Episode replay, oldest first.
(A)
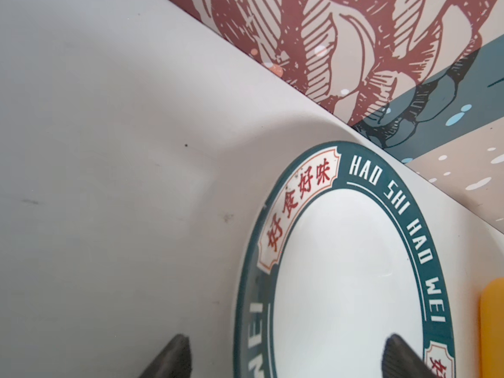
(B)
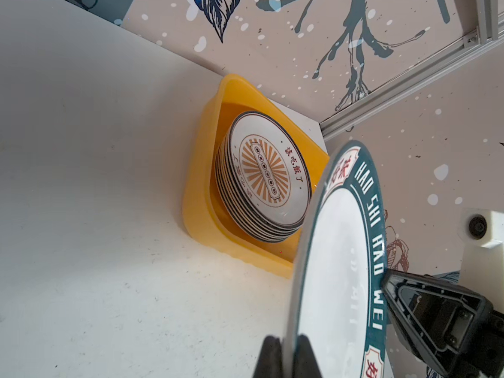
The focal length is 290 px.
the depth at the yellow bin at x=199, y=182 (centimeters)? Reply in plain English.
It's 32.7 cm away.
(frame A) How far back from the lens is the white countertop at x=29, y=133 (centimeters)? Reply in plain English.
Depth: 9.0 cm.
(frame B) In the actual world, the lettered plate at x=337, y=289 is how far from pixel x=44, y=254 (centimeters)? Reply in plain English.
Best guess: 24.2 cm.
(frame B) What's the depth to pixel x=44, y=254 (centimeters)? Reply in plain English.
Pixel x=44, y=254 sits about 26.3 cm away.
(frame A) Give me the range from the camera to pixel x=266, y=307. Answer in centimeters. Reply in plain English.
I'd say 11.3 cm.
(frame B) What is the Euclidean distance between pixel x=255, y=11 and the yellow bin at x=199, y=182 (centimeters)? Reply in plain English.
Straight line: 28.7 cm.
